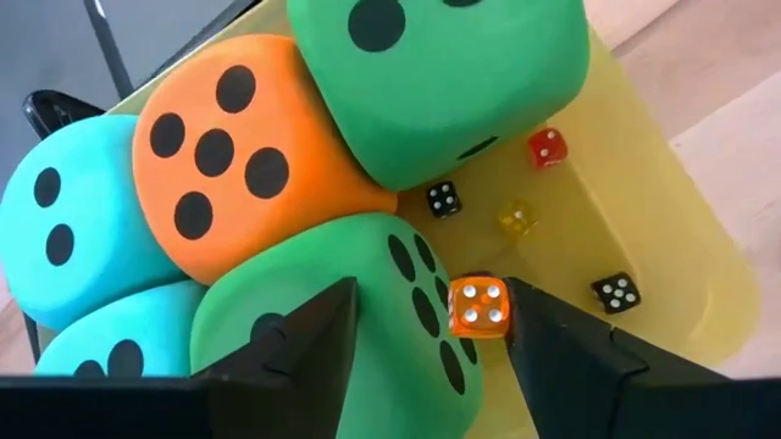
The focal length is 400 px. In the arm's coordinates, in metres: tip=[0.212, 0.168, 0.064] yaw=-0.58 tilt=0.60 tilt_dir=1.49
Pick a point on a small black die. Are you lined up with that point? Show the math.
Small black die: pixel (616, 292)
Spot straight below the gripper: (470, 290)
Gap right in the picture ≈ 0.061 m
Gap up in the picture ≈ -0.002 m
Picture right, in the arm's axes = (cos(yaw), sin(yaw)) = (cos(-0.58), sin(-0.58)) = (0.836, -0.548)
Picture up, in the arm's axes = (-sin(yaw), cos(yaw)) = (0.548, 0.836)
Move = gap right × picture right + gap up × picture up = 0.061 × (0.836, -0.548) + (-0.002) × (0.548, 0.836) = (0.050, -0.035) m
Target = tip + move = (0.212, 0.168) + (0.050, -0.035) = (0.262, 0.133) m
Distance to move = √(0.050² + (-0.035)²) = 0.061 m
Lined up (within 0.02 m)? 0.061 ≥ 0.02, so no
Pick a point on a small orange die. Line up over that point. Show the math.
Small orange die: pixel (478, 296)
Spot straight below the gripper: (470, 290)
Gap right in the picture ≈ 0.015 m
Gap up in the picture ≈ -0.001 m
Picture right, in the arm's axes = (cos(yaw), sin(yaw)) = (cos(-0.58), sin(-0.58)) = (0.836, -0.548)
Picture up, in the arm's axes = (-sin(yaw), cos(yaw)) = (0.548, 0.836)
Move = gap right × picture right + gap up × picture up = 0.015 × (0.836, -0.548) + (-0.001) × (0.548, 0.836) = (0.012, -0.009) m
Target = tip + move = (0.212, 0.168) + (0.012, -0.009) = (0.224, 0.159) m
Distance to move = √(0.012² + (-0.009)²) = 0.015 m
Lined up before moving (within 0.02 m)? 0.015 < 0.02, so yes
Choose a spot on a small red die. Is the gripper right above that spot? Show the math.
Small red die: pixel (546, 142)
Spot straight below the gripper: (470, 290)
Gap right in the picture ≈ 0.038 m
Gap up in the picture ≈ 0.066 m
Picture right, in the arm's axes = (cos(yaw), sin(yaw)) = (cos(-0.58), sin(-0.58)) = (0.836, -0.548)
Picture up, in the arm's axes = (-sin(yaw), cos(yaw)) = (0.548, 0.836)
Move = gap right × picture right + gap up × picture up = 0.038 × (0.836, -0.548) + 0.066 × (0.548, 0.836) = (0.068, 0.034) m
Target = tip + move = (0.212, 0.168) + (0.068, 0.034) = (0.280, 0.202) m
Distance to move = √(0.068² + 0.034²) = 0.076 m
Lined up (within 0.02 m)? 0.076 ≥ 0.02, so no
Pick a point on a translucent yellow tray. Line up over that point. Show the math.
Translucent yellow tray: pixel (627, 221)
Spot straight below the gripper: (470, 290)
Gap right in the picture ≈ 0.069 m
Gap up in the picture ≈ 0.028 m
Picture right, in the arm's axes = (cos(yaw), sin(yaw)) = (cos(-0.58), sin(-0.58)) = (0.836, -0.548)
Picture up, in the arm's axes = (-sin(yaw), cos(yaw)) = (0.548, 0.836)
Move = gap right × picture right + gap up × picture up = 0.069 × (0.836, -0.548) + 0.028 × (0.548, 0.836) = (0.073, -0.014) m
Target = tip + move = (0.212, 0.168) + (0.073, -0.014) = (0.285, 0.154) m
Distance to move = √(0.073² + (-0.014)²) = 0.074 m
Lined up before moving (within 0.02 m)? 0.074 ≥ 0.02, so no
